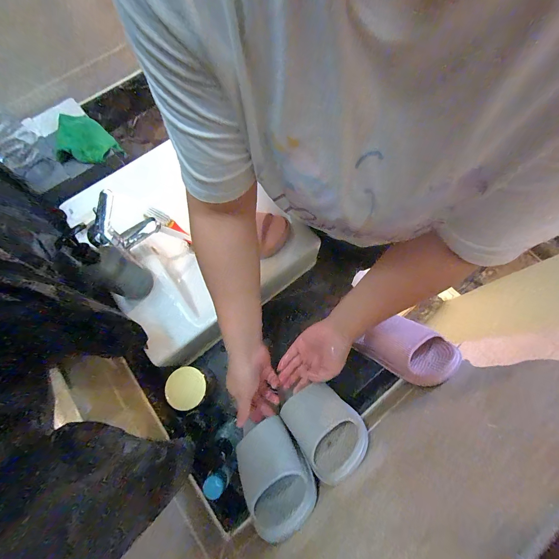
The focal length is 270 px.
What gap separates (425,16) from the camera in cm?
15.9

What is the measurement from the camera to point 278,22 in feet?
0.578

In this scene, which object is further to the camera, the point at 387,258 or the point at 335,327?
the point at 335,327

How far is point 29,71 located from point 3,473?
3.056ft

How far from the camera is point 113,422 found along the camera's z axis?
18.20 inches

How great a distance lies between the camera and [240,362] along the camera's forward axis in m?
0.425

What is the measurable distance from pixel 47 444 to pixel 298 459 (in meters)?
0.366

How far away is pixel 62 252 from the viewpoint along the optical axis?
392 millimetres

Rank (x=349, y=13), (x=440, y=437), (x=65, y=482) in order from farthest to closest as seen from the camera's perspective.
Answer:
(x=65, y=482) > (x=440, y=437) > (x=349, y=13)

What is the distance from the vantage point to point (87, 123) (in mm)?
747

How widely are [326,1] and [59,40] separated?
86.5 cm

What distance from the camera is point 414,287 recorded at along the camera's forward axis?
1.281ft

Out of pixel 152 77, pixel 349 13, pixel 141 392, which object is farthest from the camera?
pixel 141 392

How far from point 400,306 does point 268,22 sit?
0.366 meters

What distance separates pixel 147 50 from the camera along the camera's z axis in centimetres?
20.6

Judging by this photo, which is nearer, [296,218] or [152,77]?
[152,77]

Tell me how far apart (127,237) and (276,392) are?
1.403 feet

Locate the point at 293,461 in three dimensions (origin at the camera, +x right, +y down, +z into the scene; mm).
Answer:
(22, 276, 403)

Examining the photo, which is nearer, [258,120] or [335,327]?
[258,120]

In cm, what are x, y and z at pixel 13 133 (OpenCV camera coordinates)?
(-68.2, -37.4, 68.3)

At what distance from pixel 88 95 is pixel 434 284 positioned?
1039 millimetres

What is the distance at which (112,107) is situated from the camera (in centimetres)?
84.6

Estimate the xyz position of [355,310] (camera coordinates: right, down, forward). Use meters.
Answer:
(0.126, 0.052, 0.444)
